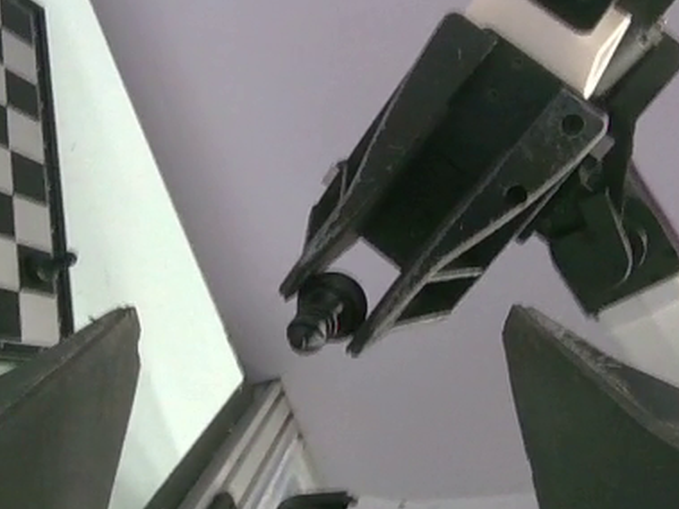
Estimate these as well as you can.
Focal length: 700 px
Question: What is the direct line distance between the surface at (344, 377) and the surface at (561, 439)?
Answer: 74 centimeters.

Question: Any idea how far the surface at (292, 484) is from the surface at (165, 17)?
Answer: 55 centimeters.

Question: Looking at this photo, what's the depth of the surface at (165, 17)?
Answer: 77 centimeters.

Question: When you look at this picture and think about how far things are from the camera, which would you say is nearer, the surface at (561, 439) or the surface at (27, 330)?
Answer: The surface at (561, 439).

Question: The surface at (18, 214) is less than 21 centimeters from camera, true? True or false?
Answer: False.

